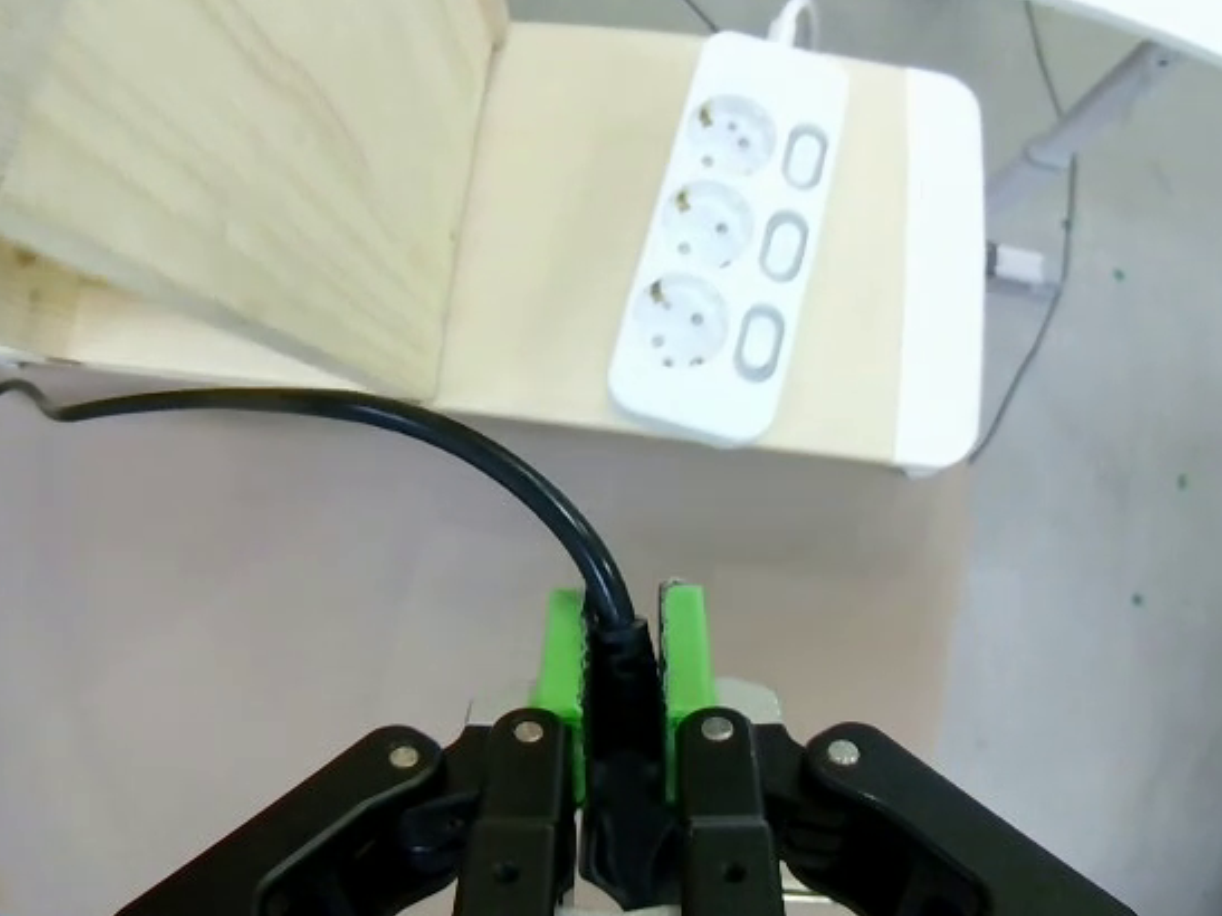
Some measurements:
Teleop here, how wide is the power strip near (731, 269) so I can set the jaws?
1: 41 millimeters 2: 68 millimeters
2: 68 millimeters
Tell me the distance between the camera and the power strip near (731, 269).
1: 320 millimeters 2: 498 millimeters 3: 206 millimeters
1: 320 millimeters
